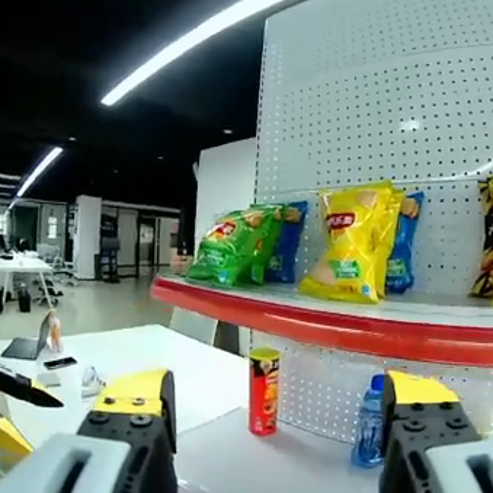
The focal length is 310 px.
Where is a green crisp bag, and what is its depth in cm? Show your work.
Pixel: (224, 259)
Endpoints: (207, 231), (255, 253)
Apparent size = √((255 − 207)² + (253 − 231)²) = 53 px
Real size ≈ 9.6 cm
Depth = focal length × real size / apparent size = 310 × 9.6 / 53 = 56.2 cm
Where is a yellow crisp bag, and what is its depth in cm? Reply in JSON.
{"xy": [343, 277], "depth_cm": 40.7}
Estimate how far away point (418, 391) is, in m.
0.084
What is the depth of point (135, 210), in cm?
681.4
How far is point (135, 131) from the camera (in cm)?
362.4
